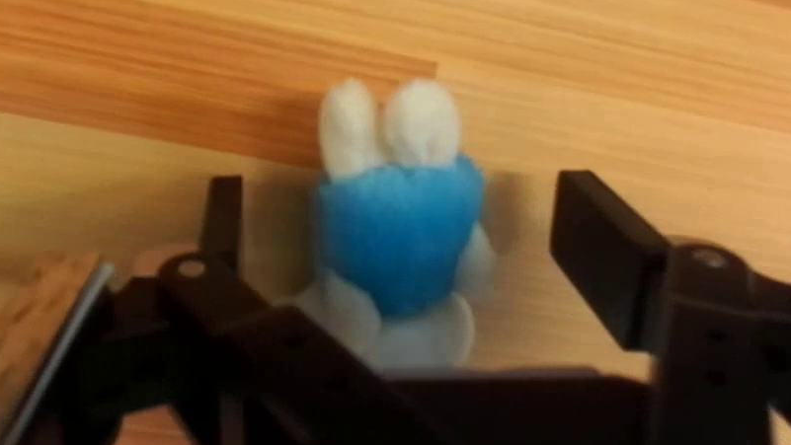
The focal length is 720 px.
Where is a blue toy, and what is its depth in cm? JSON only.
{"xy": [404, 259], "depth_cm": 17.3}
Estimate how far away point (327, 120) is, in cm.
18.2
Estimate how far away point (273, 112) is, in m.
0.190
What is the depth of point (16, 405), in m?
0.088
